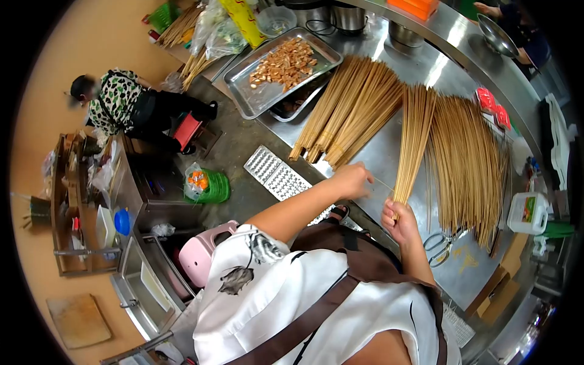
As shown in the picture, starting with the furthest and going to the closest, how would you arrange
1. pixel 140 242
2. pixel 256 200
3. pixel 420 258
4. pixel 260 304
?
1. pixel 256 200
2. pixel 140 242
3. pixel 420 258
4. pixel 260 304

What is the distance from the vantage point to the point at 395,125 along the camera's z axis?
567 millimetres

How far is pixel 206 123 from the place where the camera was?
64.84 inches

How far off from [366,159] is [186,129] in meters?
1.473

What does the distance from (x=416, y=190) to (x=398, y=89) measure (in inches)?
13.26

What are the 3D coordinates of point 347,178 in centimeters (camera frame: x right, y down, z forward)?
(10.6, -1.1, 37.8)

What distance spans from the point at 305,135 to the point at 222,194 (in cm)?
106.1

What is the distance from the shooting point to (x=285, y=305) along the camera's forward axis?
0.166 metres

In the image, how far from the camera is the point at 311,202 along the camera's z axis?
1.184 ft

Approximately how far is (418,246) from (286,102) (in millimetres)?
593

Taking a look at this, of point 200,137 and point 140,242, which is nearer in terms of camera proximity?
point 140,242

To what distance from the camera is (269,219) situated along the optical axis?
35.4cm

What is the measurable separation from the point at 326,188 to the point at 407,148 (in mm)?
237

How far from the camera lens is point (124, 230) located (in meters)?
0.797

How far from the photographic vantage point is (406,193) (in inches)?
14.95

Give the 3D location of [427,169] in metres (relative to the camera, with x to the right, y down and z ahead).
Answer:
(0.423, -0.047, 0.497)

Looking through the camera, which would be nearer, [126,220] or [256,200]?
[126,220]

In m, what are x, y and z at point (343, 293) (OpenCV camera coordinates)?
(0.058, 0.134, 0.196)

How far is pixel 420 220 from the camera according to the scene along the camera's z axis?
0.487 m

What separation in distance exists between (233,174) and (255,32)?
1154 millimetres

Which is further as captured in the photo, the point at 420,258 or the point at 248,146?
the point at 248,146

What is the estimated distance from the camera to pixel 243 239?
275mm

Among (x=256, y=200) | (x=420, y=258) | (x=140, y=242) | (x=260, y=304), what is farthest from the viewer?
(x=256, y=200)
